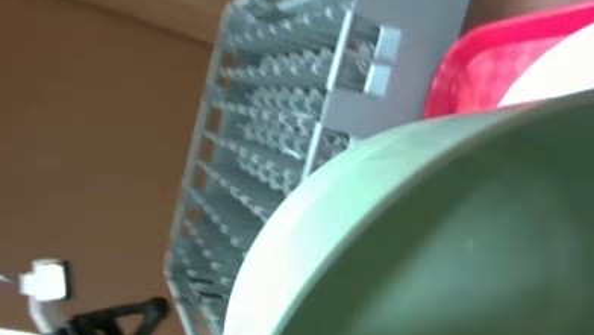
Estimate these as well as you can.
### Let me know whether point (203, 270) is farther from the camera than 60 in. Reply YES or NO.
NO.

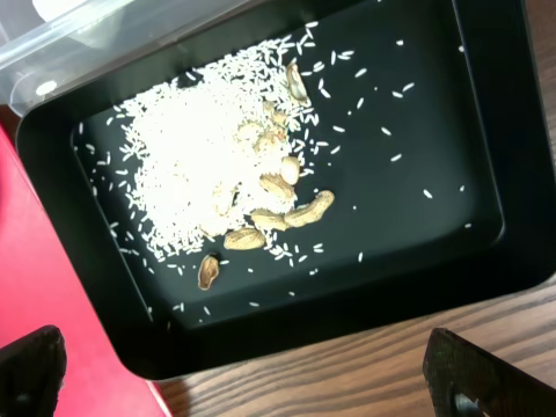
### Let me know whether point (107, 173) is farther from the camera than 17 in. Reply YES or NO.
NO.

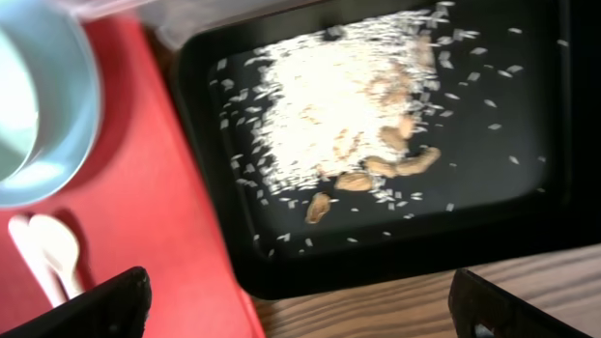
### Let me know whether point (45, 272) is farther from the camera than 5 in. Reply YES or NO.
YES.

